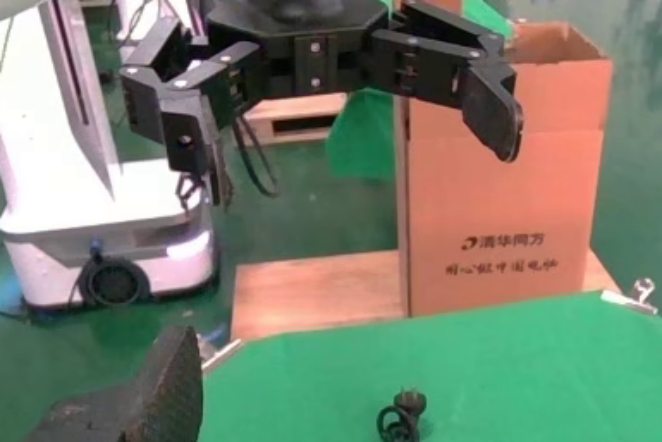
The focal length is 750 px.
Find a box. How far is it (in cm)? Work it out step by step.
Pixel: (496, 217)
Edges: (399, 173), (598, 164)
Span in pixels = √((598 − 399)² + (173 − 164)²) = 199 px
True span ≈ 38.5 cm
Distance from the camera = focal length × true span / span in pixels = 750 × 38.5 / 199 = 145.1 cm
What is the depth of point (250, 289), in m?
2.08
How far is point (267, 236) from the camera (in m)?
2.38
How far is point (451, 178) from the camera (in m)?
1.44
